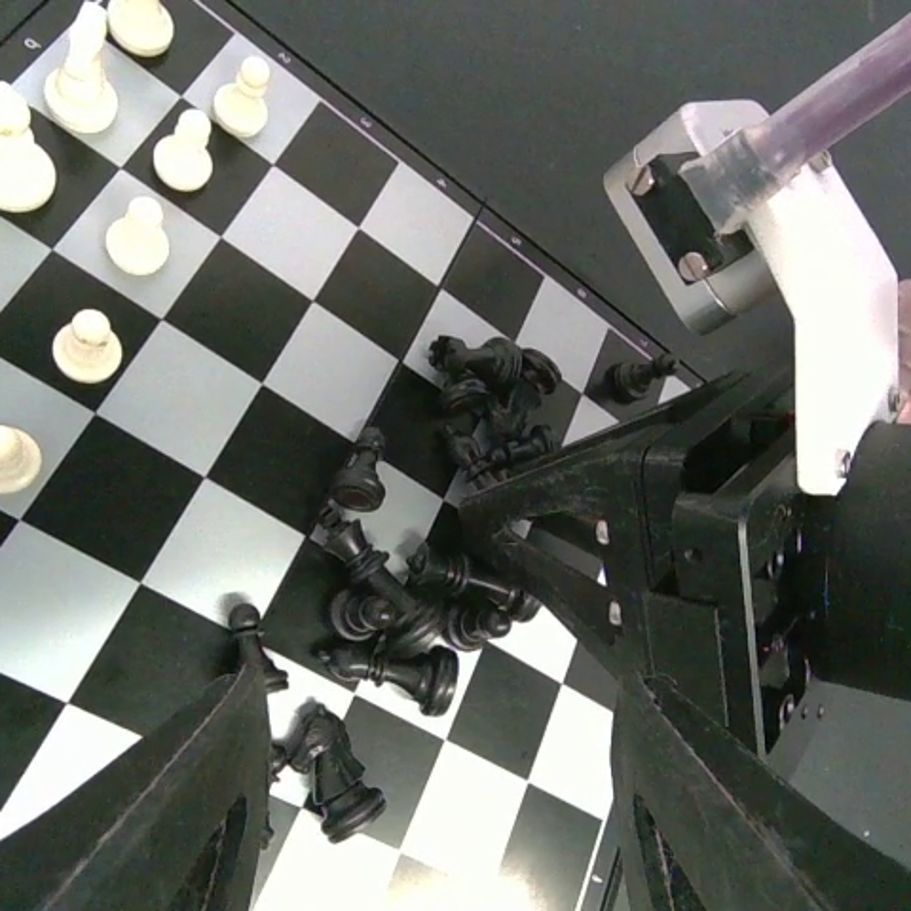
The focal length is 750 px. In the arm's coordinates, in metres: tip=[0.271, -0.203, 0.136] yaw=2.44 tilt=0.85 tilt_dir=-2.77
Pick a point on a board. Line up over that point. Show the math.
Board: pixel (329, 251)
Spot straight below the gripper: (237, 689)
Gap right in the picture ≈ 0.017 m
Gap up in the picture ≈ 0.129 m
Picture right, in the arm's axes = (cos(yaw), sin(yaw)) = (cos(2.44), sin(2.44)) = (-0.764, 0.645)
Picture up, in the arm's axes = (-sin(yaw), cos(yaw)) = (-0.645, -0.764)
Move = gap right · picture right + gap up · picture up = 0.017 · (-0.764, 0.645) + 0.129 · (-0.645, -0.764) = (-0.096, -0.088) m
Target = tip + move = (0.271, -0.203) + (-0.096, -0.088) = (0.175, -0.291) m
Distance to move = √((-0.096)² + (-0.088)²) = 0.130 m
Already lined up (within 0.02 m)? 0.130 ≥ 0.02, so no
